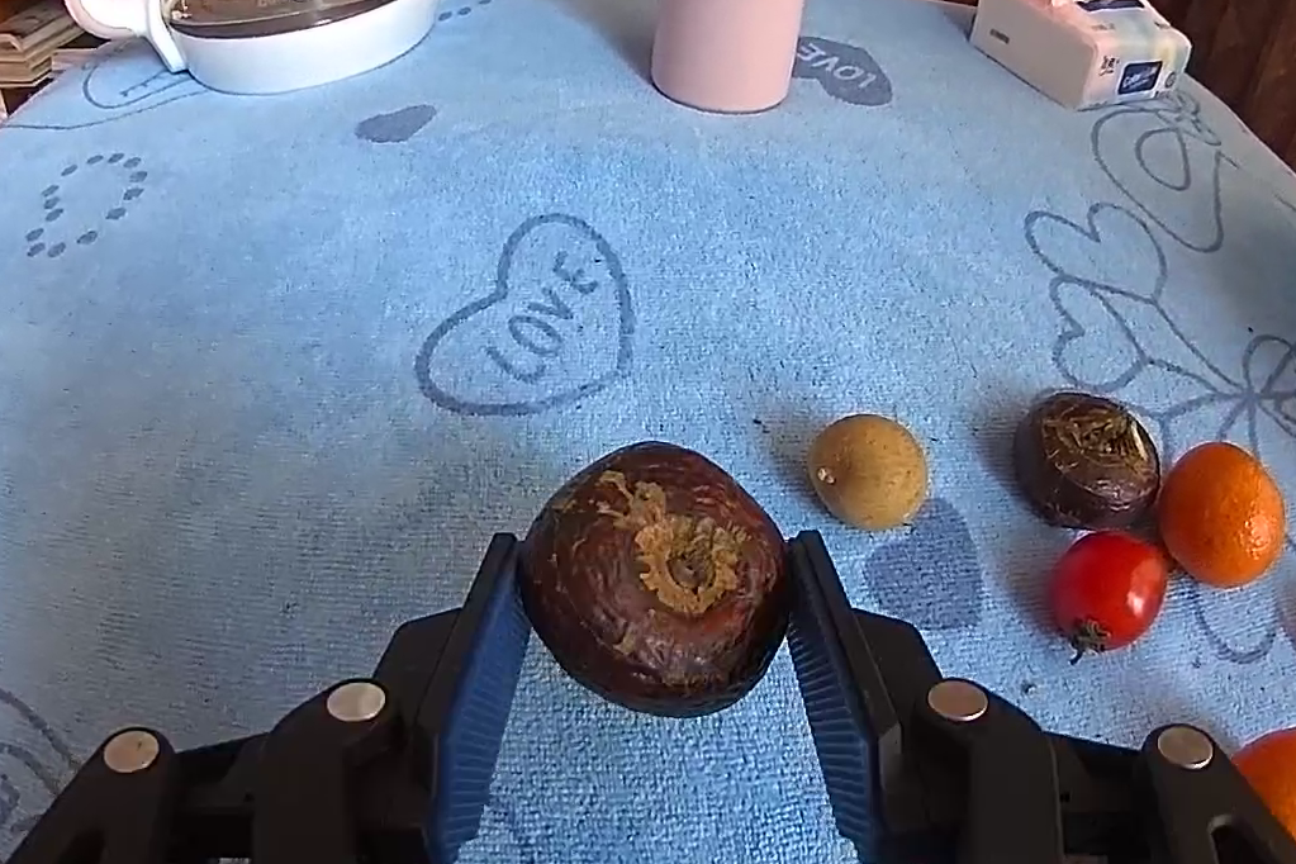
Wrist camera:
**Question:** Using only one horizontal arrow key, which one, left or right, walks a crosshair from the dark brown fruit at (x=653, y=566) onto the white tissue pack?
**Answer:** right

**Question:** If the image were displayed upside down on a monitor, which of the white tissue pack or the dark brown fruit at (x=653, y=566) would a viewer see further down the screen?
**Answer:** the white tissue pack

**Question:** If the picture were flipped upside down, would the white tissue pack be above the red tomato at (x=1110, y=578)?
**Answer:** no

**Question:** Suppose someone stood far beyond both objects, looking straight back toward the camera. Which would be nearer to them, the white tissue pack or the dark brown fruit at (x=653, y=566)?
**Answer:** the white tissue pack

**Question:** For someone standing opposite the camera and facing it, is the white tissue pack to their right or left of the dark brown fruit at (x=653, y=566)?
**Answer:** left

